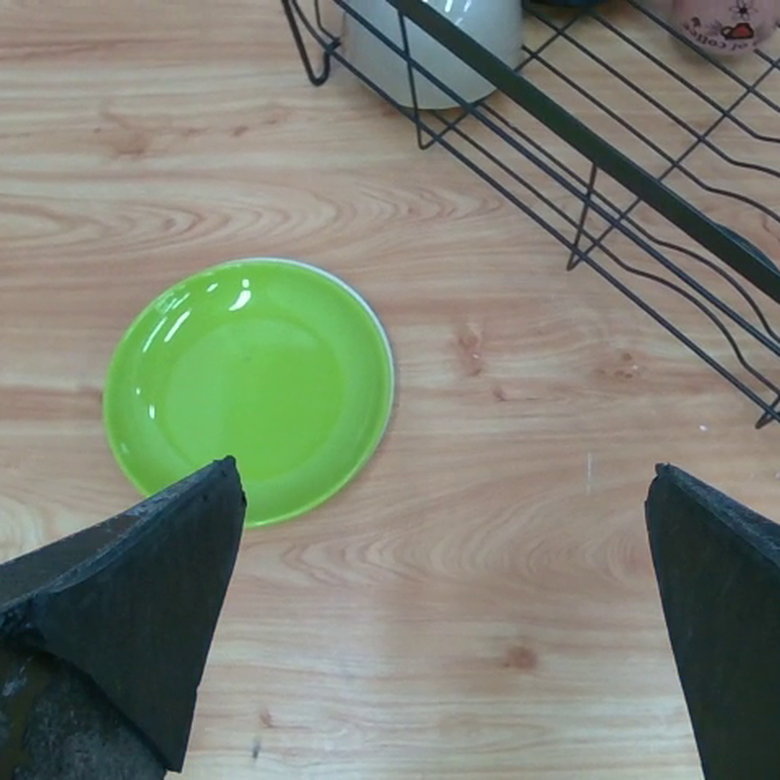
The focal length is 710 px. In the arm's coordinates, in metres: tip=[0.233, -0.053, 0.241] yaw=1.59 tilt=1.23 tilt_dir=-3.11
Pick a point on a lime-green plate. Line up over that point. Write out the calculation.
Lime-green plate: at (254, 366)
Spot straight below the gripper: (448, 576)
Gap right in the picture ≈ -0.111 m
Gap up in the picture ≈ 0.113 m
Picture right, in the arm's axes = (cos(yaw), sin(yaw)) = (cos(1.59), sin(1.59)) = (-0.019, 1.000)
Picture up, in the arm's axes = (-sin(yaw), cos(yaw)) = (-1.000, -0.019)
Move = gap right × picture right + gap up × picture up = -0.111 × (-0.019, 1.000) + 0.113 × (-1.000, -0.019) = (-0.111, -0.113) m
Target = tip + move = (0.233, -0.053) + (-0.111, -0.113) = (0.122, -0.166) m
Distance to move = √((-0.111)² + (-0.113)²) = 0.158 m
Lined up to begin with (within 0.02 m)? 0.158 ≥ 0.02, so no
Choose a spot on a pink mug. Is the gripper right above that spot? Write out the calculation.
Pink mug: at (733, 33)
Spot straight below the gripper: (448, 576)
Gap right in the picture ≈ 0.172 m
Gap up in the picture ≈ 0.325 m
Picture right, in the arm's axes = (cos(yaw), sin(yaw)) = (cos(1.59), sin(1.59)) = (-0.019, 1.000)
Picture up, in the arm's axes = (-sin(yaw), cos(yaw)) = (-1.000, -0.019)
Move = gap right × picture right + gap up × picture up = 0.172 × (-0.019, 1.000) + 0.325 × (-1.000, -0.019) = (-0.328, 0.166) m
Target = tip + move = (0.233, -0.053) + (-0.328, 0.166) = (-0.095, 0.113) m
Distance to move = √((-0.328)² + 0.166²) = 0.368 m
Lined up (within 0.02 m)? 0.368 ≥ 0.02, so no
